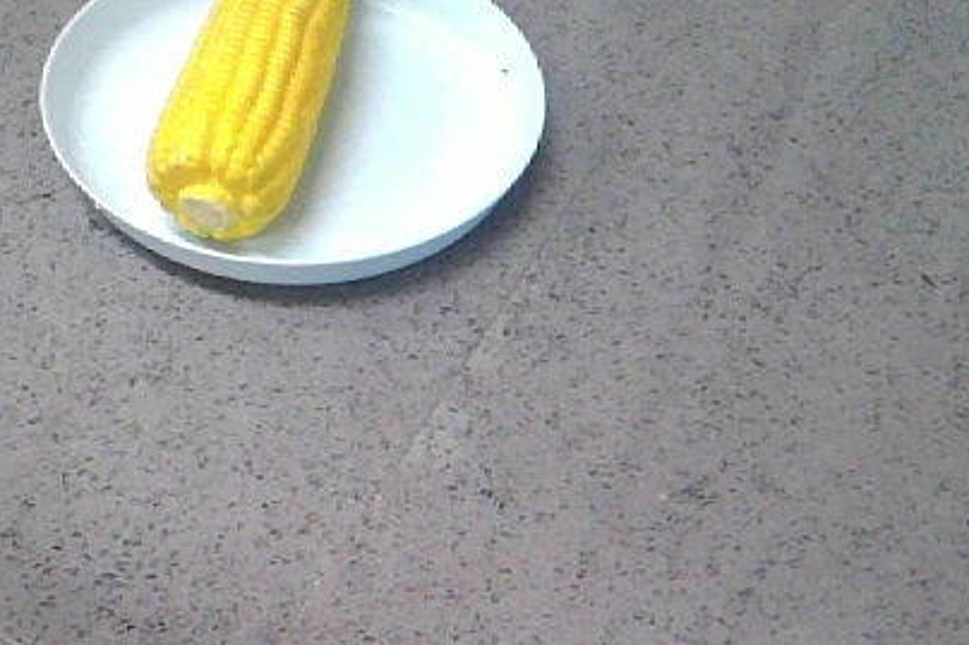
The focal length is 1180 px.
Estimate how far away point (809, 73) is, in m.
0.484
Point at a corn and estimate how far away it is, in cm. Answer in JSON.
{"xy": [233, 135], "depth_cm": 38.3}
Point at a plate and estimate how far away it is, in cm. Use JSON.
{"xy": [435, 106], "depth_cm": 45.9}
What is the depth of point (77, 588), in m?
0.340
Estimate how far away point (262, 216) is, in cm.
39.9
